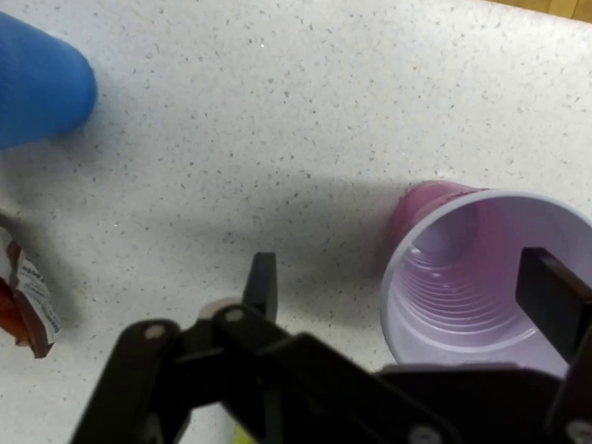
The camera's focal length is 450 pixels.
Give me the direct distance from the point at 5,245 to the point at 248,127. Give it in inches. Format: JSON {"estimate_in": 6.3}
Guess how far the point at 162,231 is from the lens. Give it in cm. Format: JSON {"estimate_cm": 30.6}
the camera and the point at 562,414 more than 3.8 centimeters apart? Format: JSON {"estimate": true}
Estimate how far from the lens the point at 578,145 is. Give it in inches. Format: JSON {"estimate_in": 10.8}
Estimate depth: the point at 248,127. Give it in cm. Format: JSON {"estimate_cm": 28.7}
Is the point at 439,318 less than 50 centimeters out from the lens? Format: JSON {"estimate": true}
